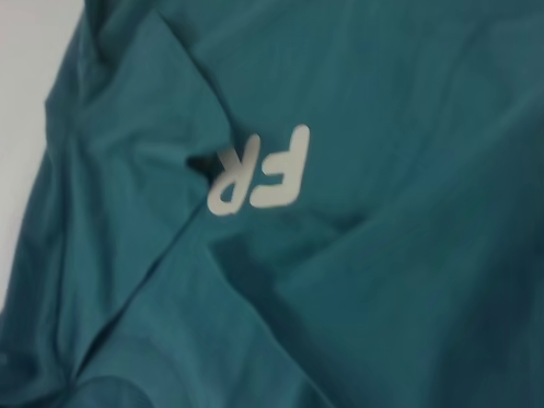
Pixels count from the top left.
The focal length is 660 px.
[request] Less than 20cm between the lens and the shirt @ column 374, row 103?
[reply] no
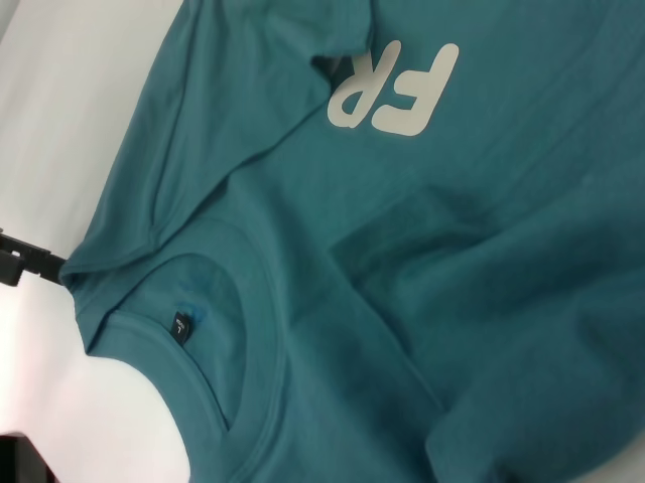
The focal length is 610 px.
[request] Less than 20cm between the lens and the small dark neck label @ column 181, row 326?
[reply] no
